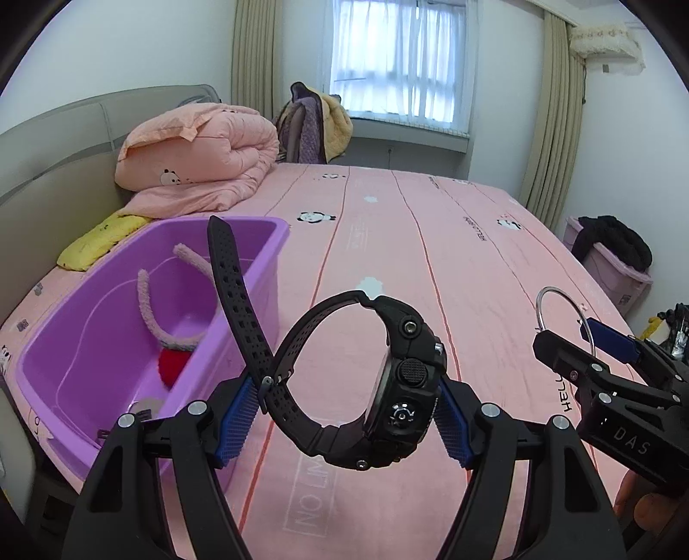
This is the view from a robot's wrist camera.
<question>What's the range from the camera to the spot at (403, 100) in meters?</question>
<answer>2.26 m</answer>
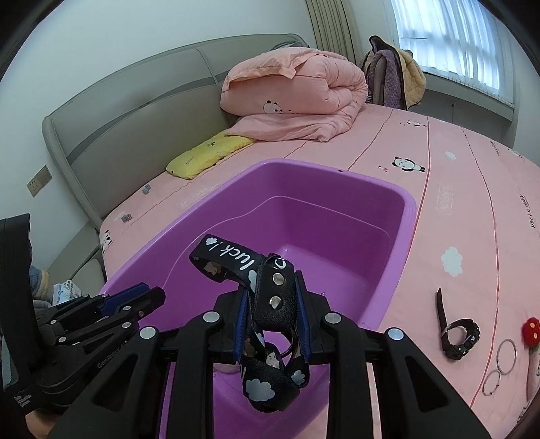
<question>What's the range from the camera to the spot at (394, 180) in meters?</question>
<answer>0.53 m</answer>
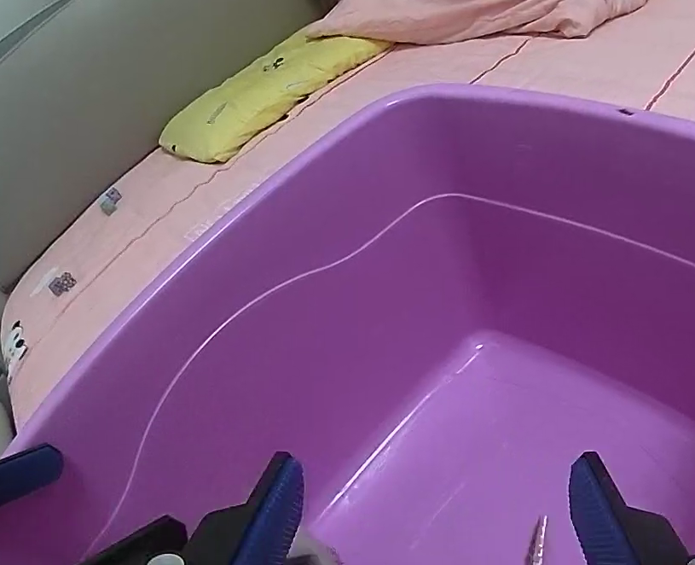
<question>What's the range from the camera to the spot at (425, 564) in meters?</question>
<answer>0.27 m</answer>
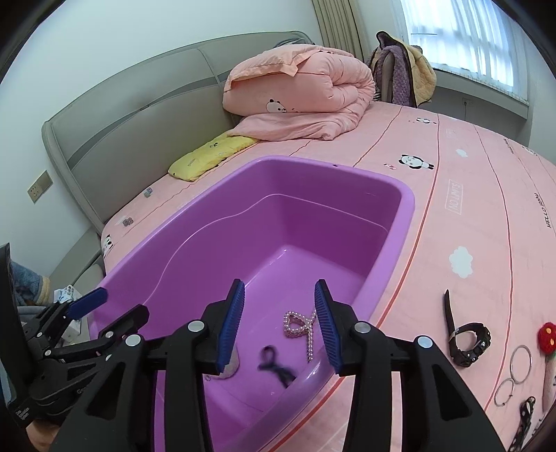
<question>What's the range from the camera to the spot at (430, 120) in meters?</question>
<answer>0.84 m</answer>
